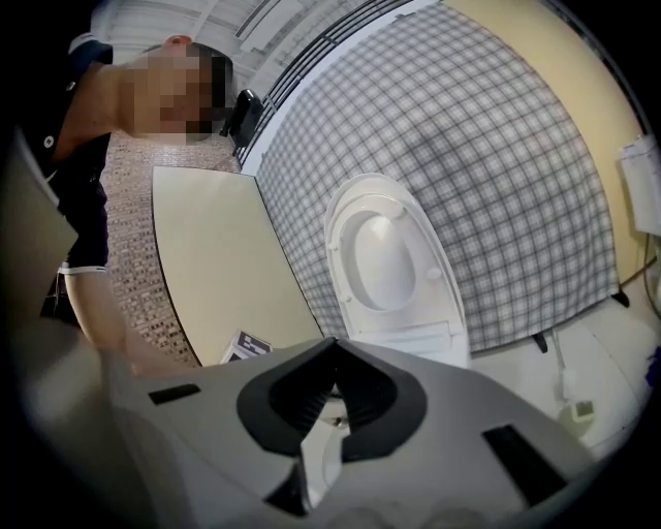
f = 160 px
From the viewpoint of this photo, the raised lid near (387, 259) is 48.3 cm away.
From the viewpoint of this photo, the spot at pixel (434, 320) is 37.2 cm away.
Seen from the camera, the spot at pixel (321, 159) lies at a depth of 75.3 cm.
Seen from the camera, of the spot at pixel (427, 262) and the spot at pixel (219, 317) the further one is the spot at pixel (219, 317).
